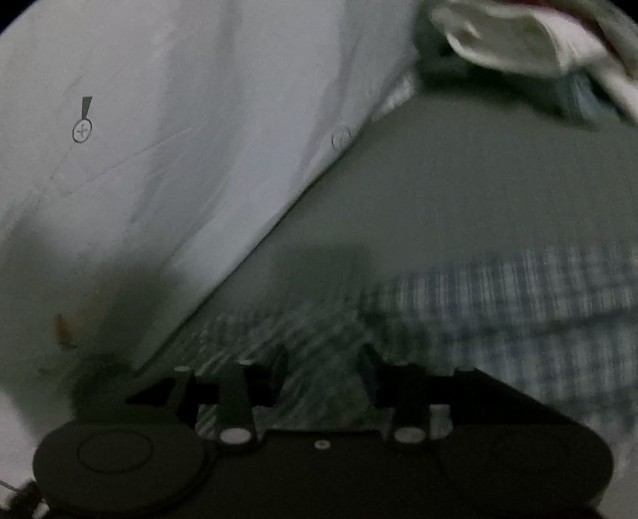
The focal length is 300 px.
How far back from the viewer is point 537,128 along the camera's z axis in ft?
0.61

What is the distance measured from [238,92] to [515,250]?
279 mm

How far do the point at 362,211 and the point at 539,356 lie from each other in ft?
0.65

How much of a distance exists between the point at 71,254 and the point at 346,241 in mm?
319

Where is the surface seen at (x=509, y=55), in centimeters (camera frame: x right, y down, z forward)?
(17.5, -20.9, 17.9)

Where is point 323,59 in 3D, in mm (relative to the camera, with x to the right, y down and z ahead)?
(-1, -232, 256)

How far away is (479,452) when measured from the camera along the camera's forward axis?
4.5cm

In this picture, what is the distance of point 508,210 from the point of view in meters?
0.17

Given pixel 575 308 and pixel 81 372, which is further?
pixel 81 372

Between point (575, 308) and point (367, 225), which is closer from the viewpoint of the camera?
point (575, 308)

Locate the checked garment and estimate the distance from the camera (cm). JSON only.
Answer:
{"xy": [497, 287], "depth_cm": 15.2}

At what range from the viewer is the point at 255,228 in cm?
34.1

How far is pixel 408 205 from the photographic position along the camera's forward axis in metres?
0.24

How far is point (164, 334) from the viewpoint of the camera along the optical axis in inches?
14.03

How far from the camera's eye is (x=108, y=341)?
1.058ft

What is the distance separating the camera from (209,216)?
32.2cm

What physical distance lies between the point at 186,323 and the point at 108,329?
117 mm

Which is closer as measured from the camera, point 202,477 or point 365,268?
point 202,477

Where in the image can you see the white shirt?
(200, 140)
